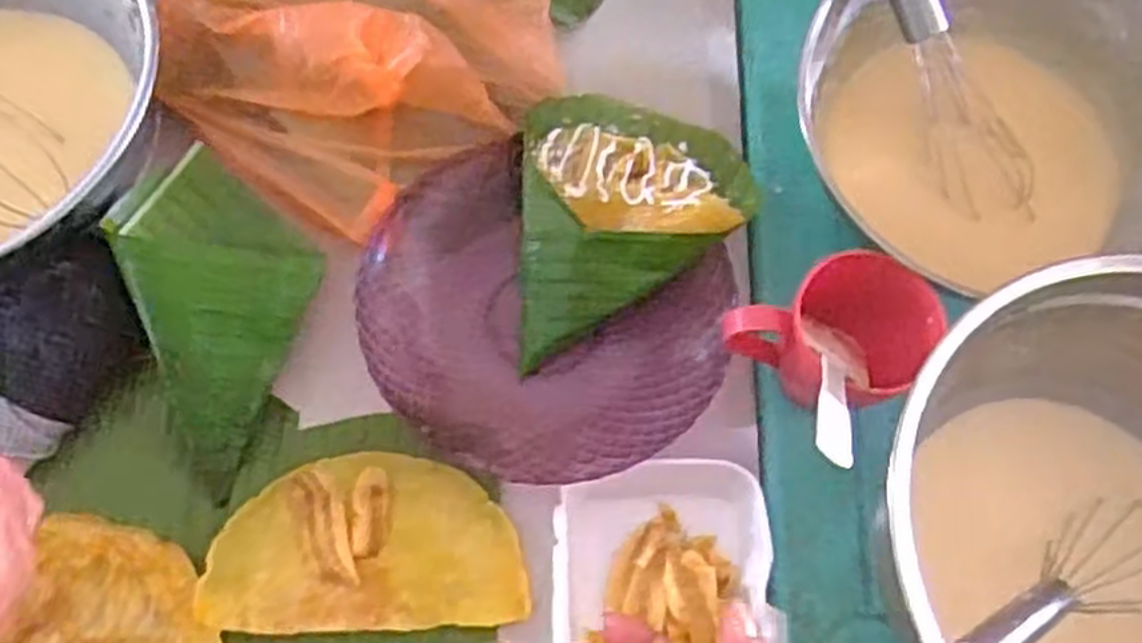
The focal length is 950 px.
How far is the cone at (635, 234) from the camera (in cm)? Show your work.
Endpoints: (538, 103), (538, 369)
Physical size ~ 15.3 cm
Size in pixels = 369 - 103 = 266 px
Distance from the camera = focal length * physical size / size in pixels = 950 * 15.3 / 266 = 54.6 cm
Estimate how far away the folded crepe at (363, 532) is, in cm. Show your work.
Endpoints: (196, 586), (528, 574)
Physical size ~ 18.1 cm
Size in pixels = sqrt((528 - 196)**2 + (586 - 574)**2) = 332 px
Distance from the camera = focal length * physical size / size in pixels = 950 * 18.1 / 332 = 51.8 cm
